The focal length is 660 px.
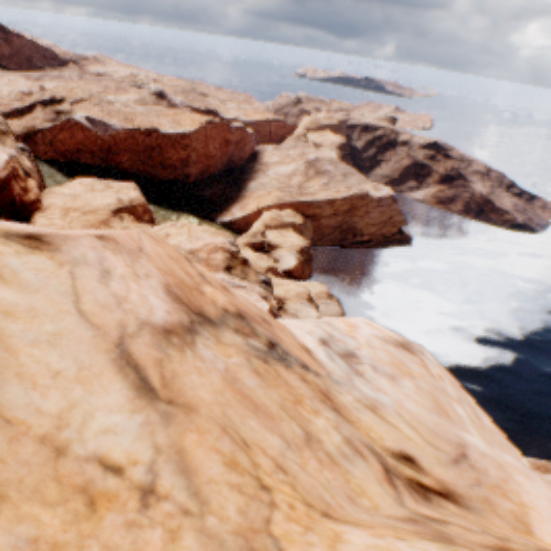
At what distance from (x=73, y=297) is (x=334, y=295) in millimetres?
66181

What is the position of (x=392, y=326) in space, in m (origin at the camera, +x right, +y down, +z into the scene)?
(10.66, 5.07, 68.65)

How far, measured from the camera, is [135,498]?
5.32 metres

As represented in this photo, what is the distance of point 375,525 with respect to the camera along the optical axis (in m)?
7.00

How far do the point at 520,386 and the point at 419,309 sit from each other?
1406 centimetres

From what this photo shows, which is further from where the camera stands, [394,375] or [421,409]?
[394,375]

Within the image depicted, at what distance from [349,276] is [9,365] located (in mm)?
73910

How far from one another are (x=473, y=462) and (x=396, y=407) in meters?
1.42

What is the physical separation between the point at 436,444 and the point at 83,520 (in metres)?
7.71

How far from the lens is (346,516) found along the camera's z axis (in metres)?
7.00

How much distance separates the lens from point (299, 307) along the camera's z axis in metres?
61.4

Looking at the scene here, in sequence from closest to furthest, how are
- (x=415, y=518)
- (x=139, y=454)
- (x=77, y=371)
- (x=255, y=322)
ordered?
(x=139, y=454)
(x=77, y=371)
(x=415, y=518)
(x=255, y=322)

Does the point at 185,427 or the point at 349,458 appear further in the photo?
the point at 349,458

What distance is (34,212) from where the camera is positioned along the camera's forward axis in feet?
179

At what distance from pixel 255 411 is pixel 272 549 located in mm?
2150

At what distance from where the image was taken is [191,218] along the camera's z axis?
77724 mm

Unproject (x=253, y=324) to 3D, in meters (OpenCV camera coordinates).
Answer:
(-0.39, 0.76, 10.29)

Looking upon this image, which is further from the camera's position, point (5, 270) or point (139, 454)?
point (5, 270)

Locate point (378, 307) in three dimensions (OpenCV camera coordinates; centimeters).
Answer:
(980, 344, 7228)

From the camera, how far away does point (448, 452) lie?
1131 centimetres

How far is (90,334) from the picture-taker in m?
6.74

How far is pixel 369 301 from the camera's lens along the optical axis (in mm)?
73357

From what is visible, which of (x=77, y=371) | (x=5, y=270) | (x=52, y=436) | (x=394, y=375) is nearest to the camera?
(x=52, y=436)
